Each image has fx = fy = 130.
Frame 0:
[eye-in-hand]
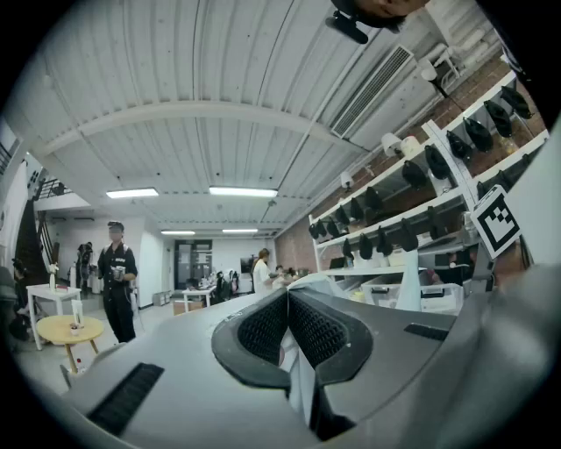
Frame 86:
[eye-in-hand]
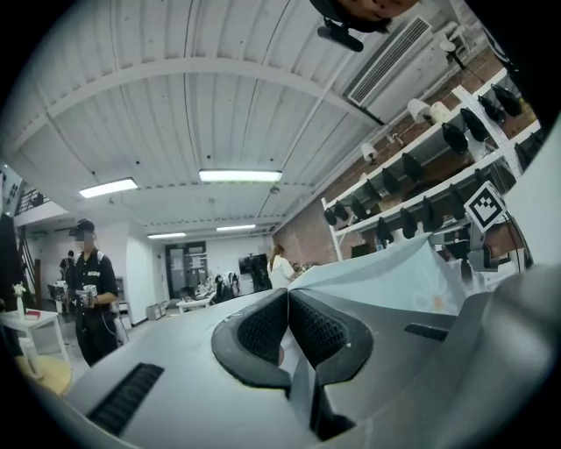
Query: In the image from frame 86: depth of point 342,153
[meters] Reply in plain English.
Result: I'd say 2.2 m.
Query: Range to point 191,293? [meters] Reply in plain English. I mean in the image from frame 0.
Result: I'd say 2.2 m.
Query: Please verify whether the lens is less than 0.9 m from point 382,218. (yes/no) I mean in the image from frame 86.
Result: No
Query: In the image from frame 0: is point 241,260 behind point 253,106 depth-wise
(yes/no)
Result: Yes
